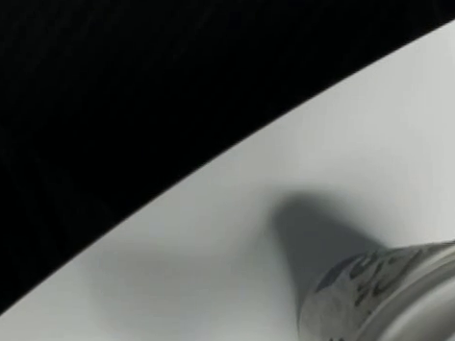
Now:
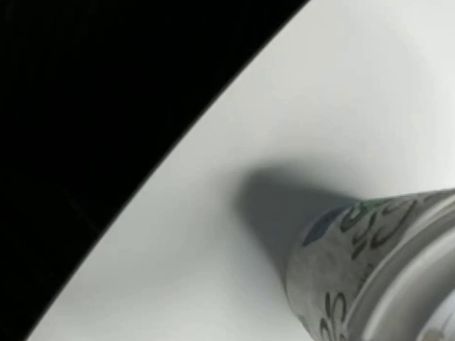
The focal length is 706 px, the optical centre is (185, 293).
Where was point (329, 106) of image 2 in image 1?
[388, 153]
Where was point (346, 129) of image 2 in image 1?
[398, 181]
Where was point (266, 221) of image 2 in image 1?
[296, 247]
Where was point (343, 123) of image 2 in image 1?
[397, 174]
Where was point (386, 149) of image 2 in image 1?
[431, 211]
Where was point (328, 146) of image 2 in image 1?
[376, 192]
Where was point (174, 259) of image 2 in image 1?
[196, 257]
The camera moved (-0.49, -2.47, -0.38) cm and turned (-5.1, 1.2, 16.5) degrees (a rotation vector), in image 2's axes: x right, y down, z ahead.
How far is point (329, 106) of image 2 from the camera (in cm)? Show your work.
Match in image 1: (388, 153)
Lens distortion: small
Corrected for the turn = (388, 153) rotated by (5.1, -1.2, -16.5) degrees = (319, 37)
Shift in y = 37 - 106 = -69 px
Pixels from centre = 37 - 293 = -256 px
Depth = (focal length * move down - pixels from centre * move ahead) / shift = (706 * (-2.47) - (-256) * (-0.38)) / (-69) = (-1743.82 - 97.28) / (-69) = -1841.1 / (-69) = 26.7 cm
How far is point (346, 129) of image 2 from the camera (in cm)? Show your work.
Match in image 1: (398, 181)
Lens distortion: small
Corrected for the turn = (398, 181) rotated by (5.1, -1.2, -16.5) degrees = (336, 62)
Shift in y = 62 - 129 = -67 px
Pixels from centre = 62 - 293 = -231 px
Depth = (focal length * move down - pixels from centre * move ahead) / shift = (706 * (-2.47) - (-231) * (-0.38)) / (-67) = (-1743.82 - 87.78) / (-67) = -1831.6 / (-67) = 27.3 cm
